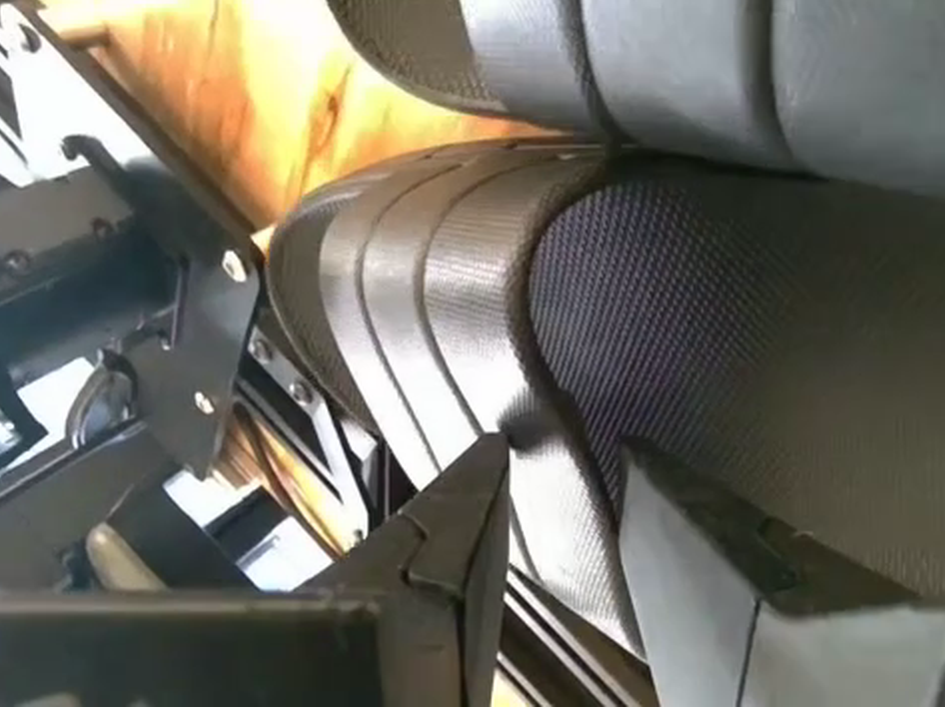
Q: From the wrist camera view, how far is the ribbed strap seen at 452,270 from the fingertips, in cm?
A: around 3.9 centimeters
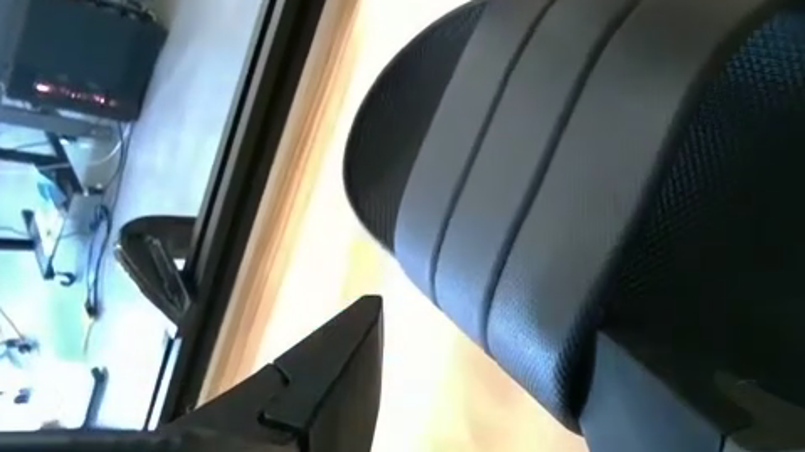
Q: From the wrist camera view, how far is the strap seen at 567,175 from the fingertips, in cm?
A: around 3.4 centimeters
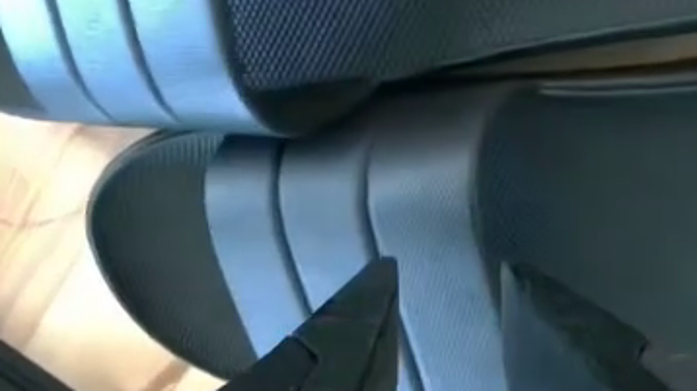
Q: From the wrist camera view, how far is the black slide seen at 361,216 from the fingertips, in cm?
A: around 3.3 centimeters
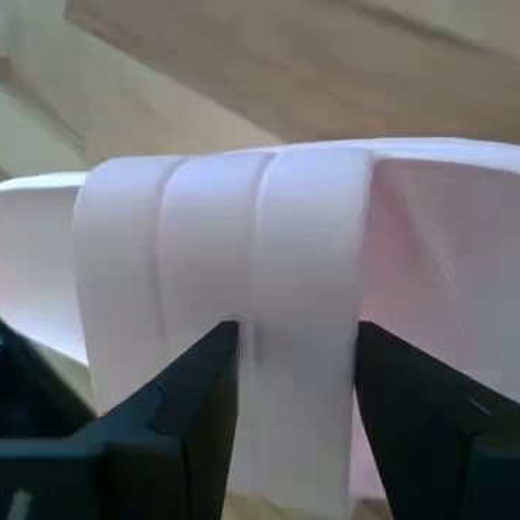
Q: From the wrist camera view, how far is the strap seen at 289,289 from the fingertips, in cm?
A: around 1.4 centimeters
